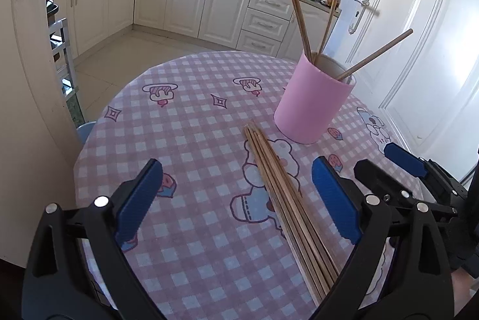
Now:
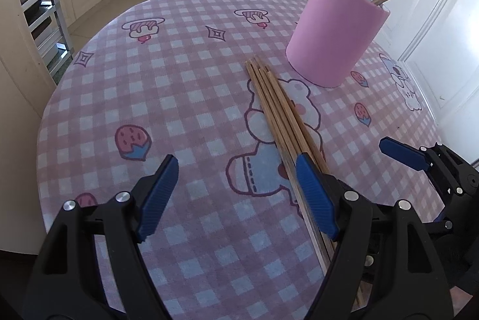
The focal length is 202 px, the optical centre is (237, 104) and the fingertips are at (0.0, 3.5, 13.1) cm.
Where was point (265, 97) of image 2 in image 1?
[258, 153]
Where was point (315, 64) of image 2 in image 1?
[296, 127]
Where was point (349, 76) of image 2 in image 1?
[325, 132]
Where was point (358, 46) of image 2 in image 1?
[329, 112]
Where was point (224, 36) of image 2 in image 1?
[225, 104]
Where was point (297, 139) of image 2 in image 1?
[281, 184]
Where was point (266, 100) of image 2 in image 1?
[259, 156]
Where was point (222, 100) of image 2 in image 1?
[226, 156]
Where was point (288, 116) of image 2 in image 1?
[274, 168]
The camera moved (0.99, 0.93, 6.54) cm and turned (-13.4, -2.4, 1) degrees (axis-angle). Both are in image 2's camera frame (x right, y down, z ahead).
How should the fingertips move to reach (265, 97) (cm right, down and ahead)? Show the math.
Match in image 1: (258, 153)
Lens distortion: small
Without the rotation = (258, 153) rotated by (13.4, 2.4, -1) degrees = (266, 105)
Parallax in y = 105 - 97 = 8 px, too small to triangulate
Depth by eye ≈ 17.9 cm
Right of the camera = (x - centre x) * depth / focal length = (265 - 237) * 17.9 / 202 = 2.5 cm
Down from the camera = (y - centre y) * depth / focal length = (97 - 104) * 17.9 / 202 = -0.6 cm
Offset = (right, down, depth) - fingertips = (2.5, -0.6, 17.9) - (0.0, 3.5, 13.1) = (2.5, -4.1, 4.8) cm
Is that point where the fingertips would close? no
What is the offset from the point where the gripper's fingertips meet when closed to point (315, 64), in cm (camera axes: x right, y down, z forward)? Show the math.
Match in image 1: (296, 127)
Lens distortion: too large to triangulate
Depth by eye ≈ 19.3 cm
Right of the camera ≈ 7.9 cm
Down from the camera ≈ -4.1 cm
Offset = (right, down, depth) - fingertips = (7.9, -4.1, 19.3) - (0.0, 3.5, 13.1) = (7.9, -7.6, 6.2) cm
Is that point where the fingertips would close? no
